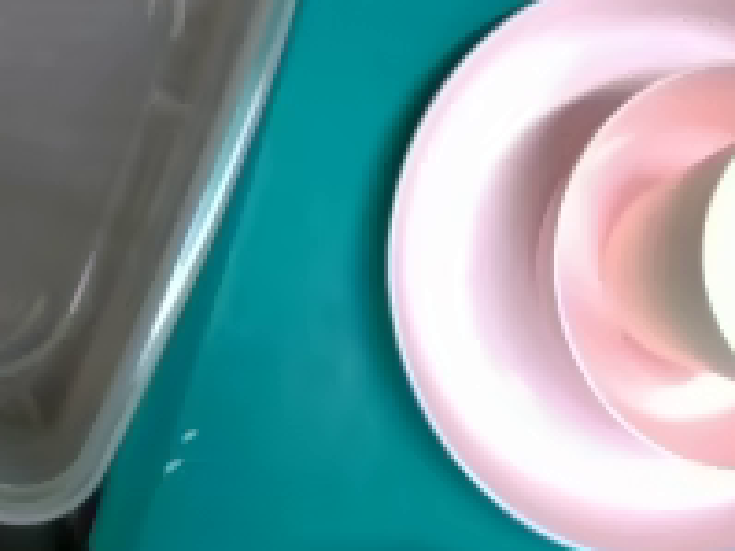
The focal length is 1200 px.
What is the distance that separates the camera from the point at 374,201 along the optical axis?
1.252 ft

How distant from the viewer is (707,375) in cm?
35.9

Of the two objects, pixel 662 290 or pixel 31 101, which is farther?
pixel 31 101

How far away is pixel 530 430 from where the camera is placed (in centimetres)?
37.7

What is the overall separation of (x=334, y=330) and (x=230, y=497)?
0.061 meters

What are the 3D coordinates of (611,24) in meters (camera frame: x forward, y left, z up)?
(0.384, -0.076, 0.079)

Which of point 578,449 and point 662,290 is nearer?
point 662,290

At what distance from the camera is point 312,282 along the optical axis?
1.235 ft

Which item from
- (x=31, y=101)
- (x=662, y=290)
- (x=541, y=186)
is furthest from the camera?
(x=541, y=186)

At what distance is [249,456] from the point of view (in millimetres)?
370

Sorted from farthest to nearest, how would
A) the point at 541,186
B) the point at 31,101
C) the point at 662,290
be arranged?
1. the point at 541,186
2. the point at 31,101
3. the point at 662,290

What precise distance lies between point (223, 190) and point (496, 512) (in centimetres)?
16.6

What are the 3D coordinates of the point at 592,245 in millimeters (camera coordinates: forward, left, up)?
(364, -67, 9)

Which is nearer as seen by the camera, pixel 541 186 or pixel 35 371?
pixel 35 371

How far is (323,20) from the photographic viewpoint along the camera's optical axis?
0.380 metres

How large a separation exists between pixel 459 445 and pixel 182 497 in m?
0.086

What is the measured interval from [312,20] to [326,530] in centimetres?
16.0

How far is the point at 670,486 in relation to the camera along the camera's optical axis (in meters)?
0.390

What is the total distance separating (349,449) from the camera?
1.237ft

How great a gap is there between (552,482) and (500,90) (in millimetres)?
123

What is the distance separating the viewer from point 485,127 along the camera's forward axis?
37.8 centimetres

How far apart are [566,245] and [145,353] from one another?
147mm

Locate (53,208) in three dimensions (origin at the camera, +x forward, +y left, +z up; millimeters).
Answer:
(359, 95, 20)
